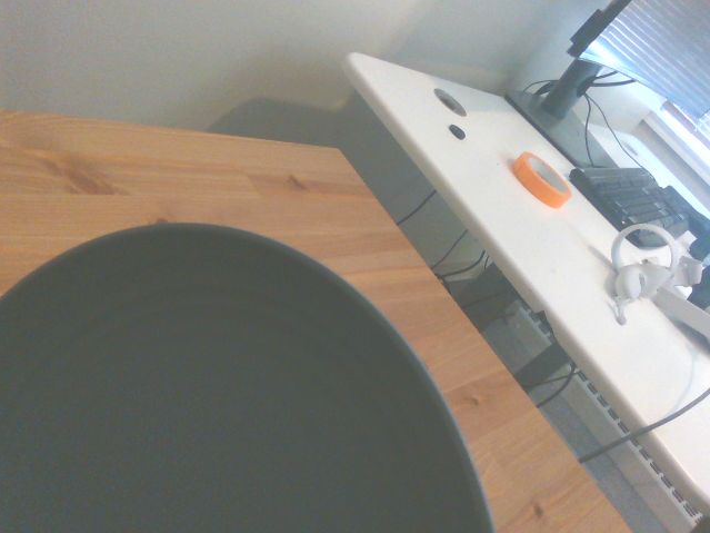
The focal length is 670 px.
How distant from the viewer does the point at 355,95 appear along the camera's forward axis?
130.0 centimetres

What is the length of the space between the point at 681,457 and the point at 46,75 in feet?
2.904

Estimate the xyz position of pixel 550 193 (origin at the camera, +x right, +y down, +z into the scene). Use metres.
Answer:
(0.315, -0.118, 1.091)

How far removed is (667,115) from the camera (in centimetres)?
264.3

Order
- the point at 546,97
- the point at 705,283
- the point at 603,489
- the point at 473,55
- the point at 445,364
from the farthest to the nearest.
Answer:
the point at 603,489
the point at 546,97
the point at 473,55
the point at 705,283
the point at 445,364

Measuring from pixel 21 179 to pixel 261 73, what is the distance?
0.691 m

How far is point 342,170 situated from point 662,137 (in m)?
2.258

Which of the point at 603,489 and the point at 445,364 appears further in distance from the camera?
the point at 603,489

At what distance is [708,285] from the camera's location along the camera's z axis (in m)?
1.232

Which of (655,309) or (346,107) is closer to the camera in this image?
(655,309)

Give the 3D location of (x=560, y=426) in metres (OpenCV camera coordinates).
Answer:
(0.771, 0.602, 2.541)

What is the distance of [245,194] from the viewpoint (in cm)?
61.2

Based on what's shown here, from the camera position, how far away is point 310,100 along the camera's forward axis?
122.8 centimetres

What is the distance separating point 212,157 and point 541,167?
0.701 metres

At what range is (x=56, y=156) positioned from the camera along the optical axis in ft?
1.628

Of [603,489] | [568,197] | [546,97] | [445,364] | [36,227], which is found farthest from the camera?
[603,489]

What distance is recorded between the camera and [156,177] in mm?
550

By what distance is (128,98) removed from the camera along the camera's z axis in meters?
0.971

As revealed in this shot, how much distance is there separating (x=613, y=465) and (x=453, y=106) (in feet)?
6.059

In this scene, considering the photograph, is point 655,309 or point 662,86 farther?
point 662,86

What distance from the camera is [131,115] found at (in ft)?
3.276

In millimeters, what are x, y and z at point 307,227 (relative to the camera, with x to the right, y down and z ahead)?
(-45, -37, 637)

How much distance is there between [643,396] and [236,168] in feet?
1.765
